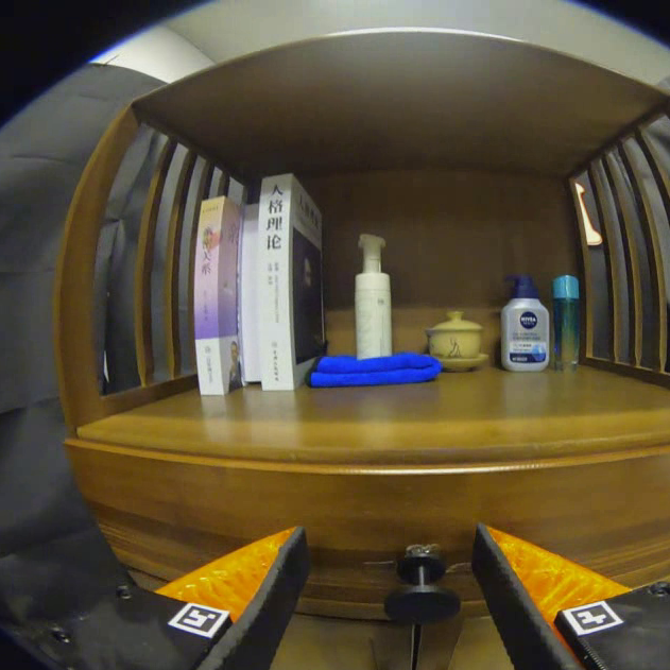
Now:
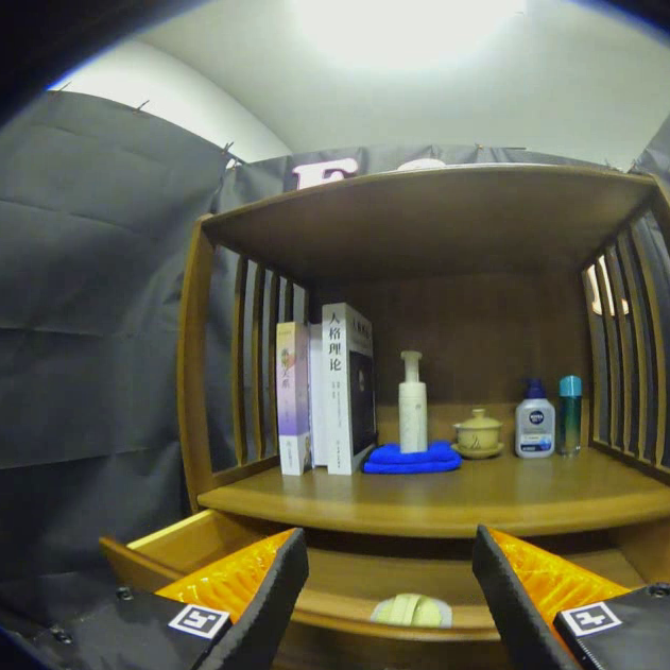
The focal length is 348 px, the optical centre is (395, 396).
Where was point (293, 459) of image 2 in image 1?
[214, 372]
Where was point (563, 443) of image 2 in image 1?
[558, 354]
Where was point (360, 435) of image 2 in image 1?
[304, 343]
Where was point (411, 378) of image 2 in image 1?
[371, 268]
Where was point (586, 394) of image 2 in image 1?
[581, 301]
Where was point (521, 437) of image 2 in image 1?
[510, 345]
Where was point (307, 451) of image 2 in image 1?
[234, 362]
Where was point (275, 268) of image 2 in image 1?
[209, 154]
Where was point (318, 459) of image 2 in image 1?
[249, 373]
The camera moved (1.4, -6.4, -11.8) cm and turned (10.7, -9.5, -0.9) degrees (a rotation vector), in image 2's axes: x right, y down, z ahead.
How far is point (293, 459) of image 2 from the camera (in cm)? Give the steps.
In image 1: (214, 372)
Lens distortion: too large to triangulate
Estimated depth: about 44.7 cm
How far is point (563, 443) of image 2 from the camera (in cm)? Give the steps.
In image 1: (558, 354)
Lens distortion: too large to triangulate
Estimated depth: about 49.6 cm
